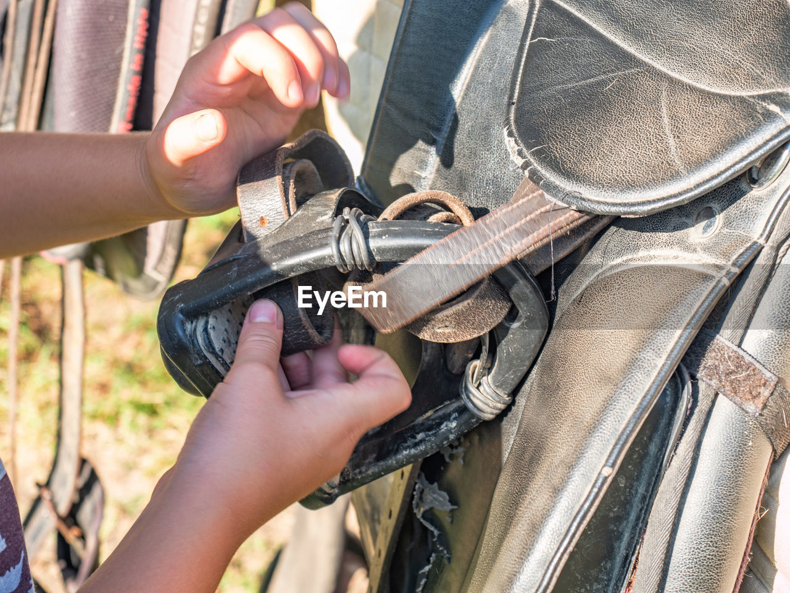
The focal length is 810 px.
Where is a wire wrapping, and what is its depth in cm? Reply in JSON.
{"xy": [350, 240], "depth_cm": 37.5}
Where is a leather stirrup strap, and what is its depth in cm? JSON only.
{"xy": [471, 256], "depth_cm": 36.8}
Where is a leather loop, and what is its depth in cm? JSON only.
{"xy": [288, 180], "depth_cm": 42.6}
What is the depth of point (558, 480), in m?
0.367
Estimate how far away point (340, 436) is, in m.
0.400
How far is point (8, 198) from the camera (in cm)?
53.3
